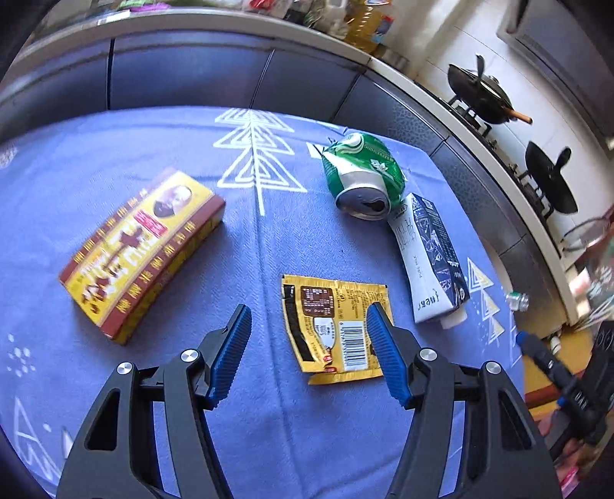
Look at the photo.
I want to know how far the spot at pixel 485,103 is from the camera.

It's roughly 51.0 centimeters from the lens.

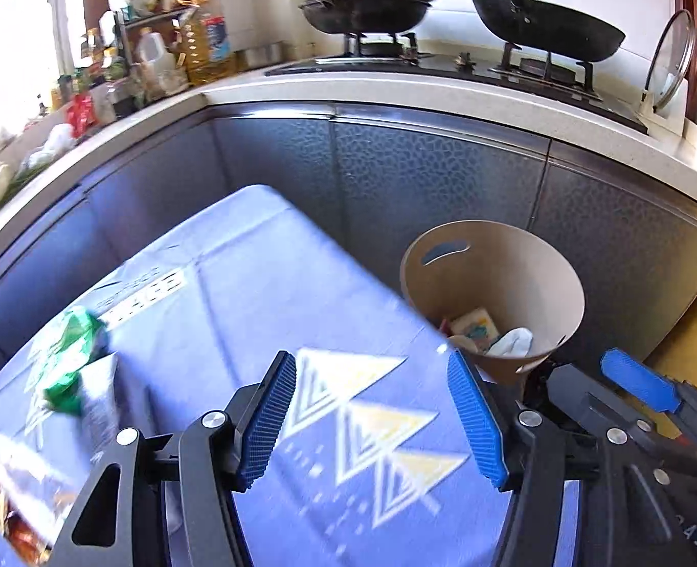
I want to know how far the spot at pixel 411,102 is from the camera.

It's roughly 40.8 centimeters from the lens.

